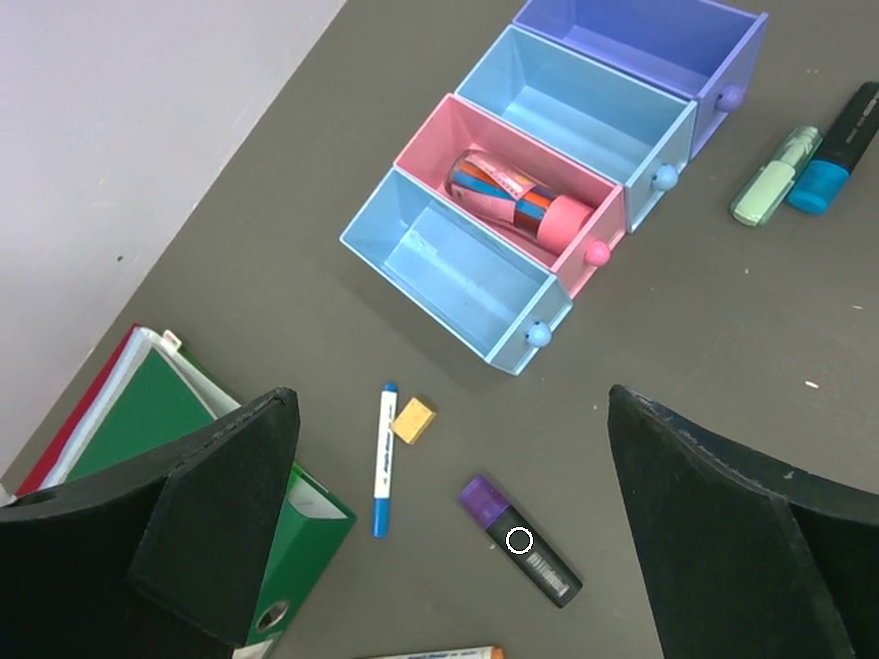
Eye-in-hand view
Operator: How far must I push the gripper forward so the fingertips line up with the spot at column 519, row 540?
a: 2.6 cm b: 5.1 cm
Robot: b: 5.1 cm
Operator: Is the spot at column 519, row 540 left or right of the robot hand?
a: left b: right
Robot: b: right
